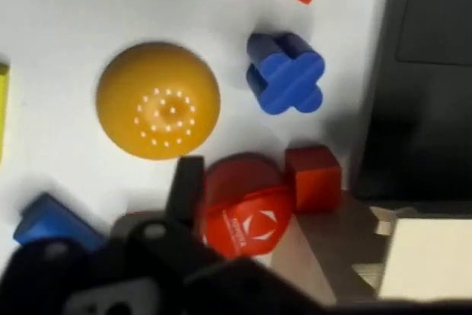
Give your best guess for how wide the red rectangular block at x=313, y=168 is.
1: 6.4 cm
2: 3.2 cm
2
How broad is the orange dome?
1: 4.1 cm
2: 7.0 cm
2
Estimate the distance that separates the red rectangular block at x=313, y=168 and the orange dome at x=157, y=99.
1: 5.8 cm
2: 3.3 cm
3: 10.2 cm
3
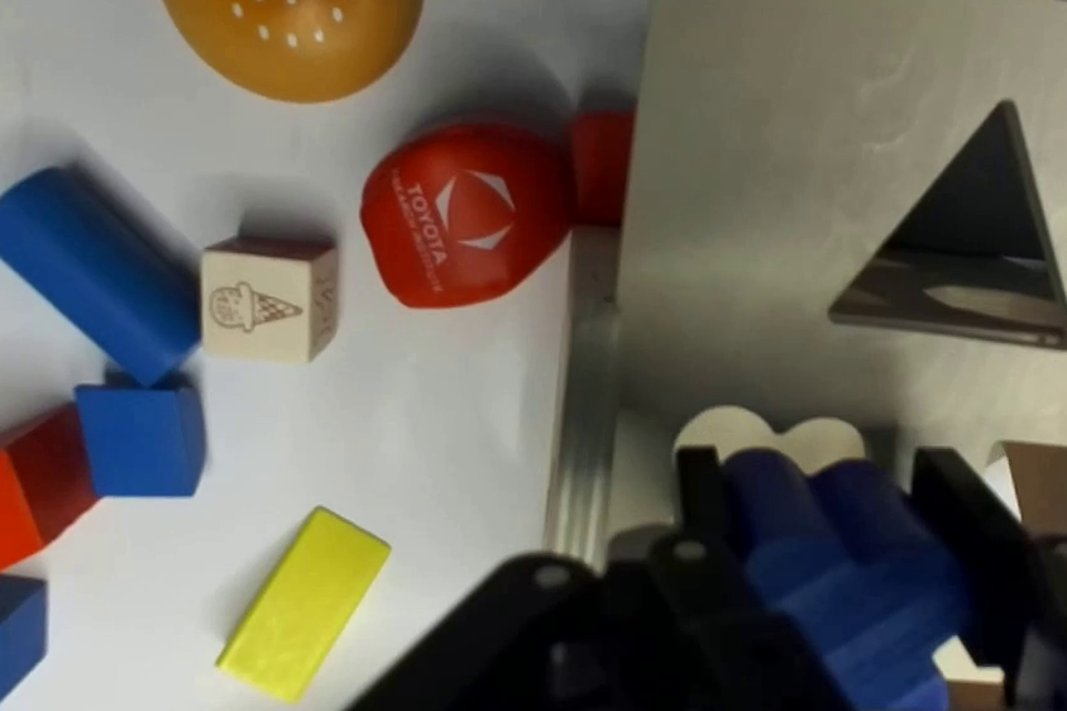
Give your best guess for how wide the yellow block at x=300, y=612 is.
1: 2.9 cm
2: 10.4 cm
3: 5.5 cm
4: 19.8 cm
1
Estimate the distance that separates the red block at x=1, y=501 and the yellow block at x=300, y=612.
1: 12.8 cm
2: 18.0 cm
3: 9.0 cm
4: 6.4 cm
3
